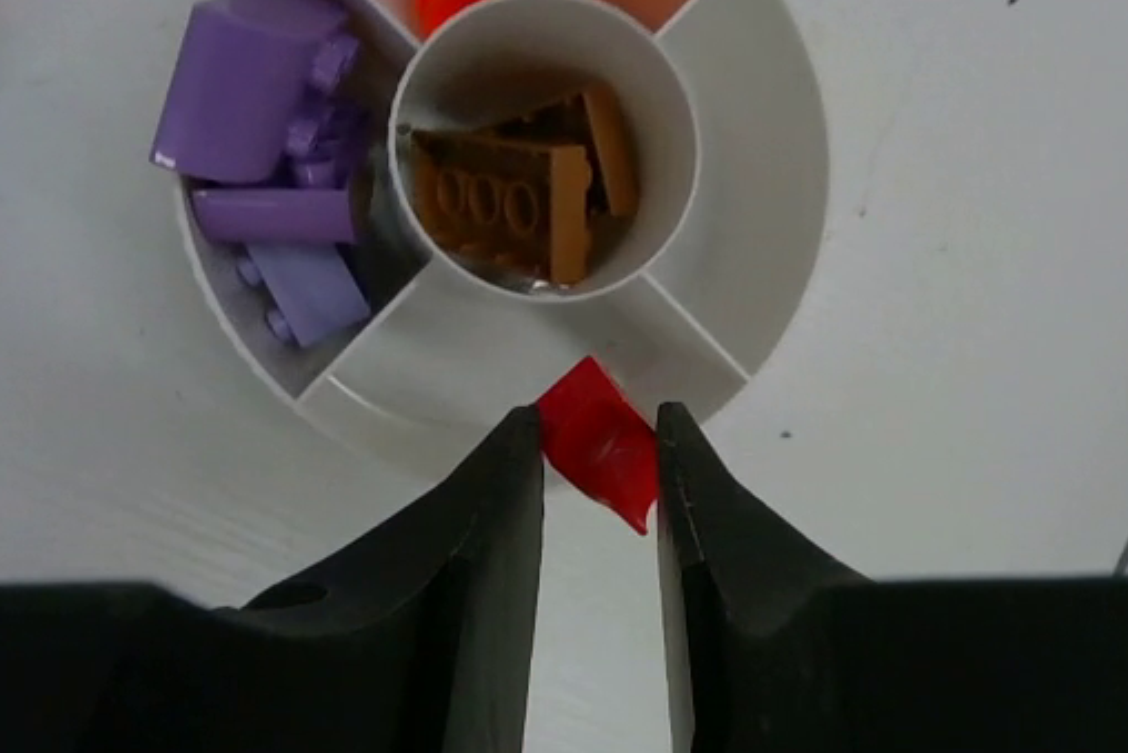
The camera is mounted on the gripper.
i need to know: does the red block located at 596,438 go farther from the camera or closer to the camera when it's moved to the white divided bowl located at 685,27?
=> Farther.
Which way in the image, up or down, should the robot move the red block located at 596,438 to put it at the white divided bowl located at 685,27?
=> Up.
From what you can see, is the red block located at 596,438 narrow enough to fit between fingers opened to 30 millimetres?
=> Yes.
